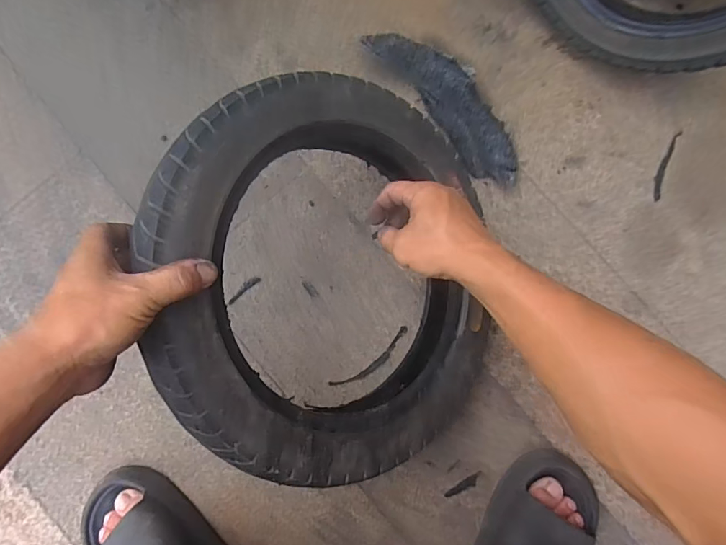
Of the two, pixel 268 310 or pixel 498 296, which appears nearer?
pixel 498 296

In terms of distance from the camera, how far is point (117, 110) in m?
0.589

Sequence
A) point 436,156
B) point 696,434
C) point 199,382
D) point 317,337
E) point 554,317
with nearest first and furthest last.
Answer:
point 696,434 → point 554,317 → point 199,382 → point 436,156 → point 317,337

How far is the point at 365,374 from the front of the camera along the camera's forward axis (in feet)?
1.812

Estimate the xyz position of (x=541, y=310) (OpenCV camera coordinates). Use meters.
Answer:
(0.116, 0.025, 0.299)

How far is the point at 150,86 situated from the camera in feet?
1.943

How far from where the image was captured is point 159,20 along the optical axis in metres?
0.596

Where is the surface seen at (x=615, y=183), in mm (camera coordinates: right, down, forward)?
(308, -108, 561)

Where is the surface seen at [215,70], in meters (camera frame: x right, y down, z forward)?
(-0.189, -0.259, 0.589)

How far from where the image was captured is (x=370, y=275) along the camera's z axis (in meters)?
0.564

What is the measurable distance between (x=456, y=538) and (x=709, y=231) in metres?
0.471

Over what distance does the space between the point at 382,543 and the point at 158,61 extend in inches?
25.86

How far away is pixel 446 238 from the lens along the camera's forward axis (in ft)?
1.159

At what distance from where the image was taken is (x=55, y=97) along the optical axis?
59.2 cm

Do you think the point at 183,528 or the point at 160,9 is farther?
the point at 160,9

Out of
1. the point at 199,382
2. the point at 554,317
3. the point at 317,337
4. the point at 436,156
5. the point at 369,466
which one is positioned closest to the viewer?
the point at 554,317

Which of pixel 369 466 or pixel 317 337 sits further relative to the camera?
pixel 317 337

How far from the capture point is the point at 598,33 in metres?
0.516

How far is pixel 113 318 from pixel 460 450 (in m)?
0.416

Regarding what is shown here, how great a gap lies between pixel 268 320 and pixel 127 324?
0.283m

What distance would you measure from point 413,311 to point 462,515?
24.3 centimetres

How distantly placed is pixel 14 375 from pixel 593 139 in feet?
2.004

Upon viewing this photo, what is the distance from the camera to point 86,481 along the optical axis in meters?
0.541
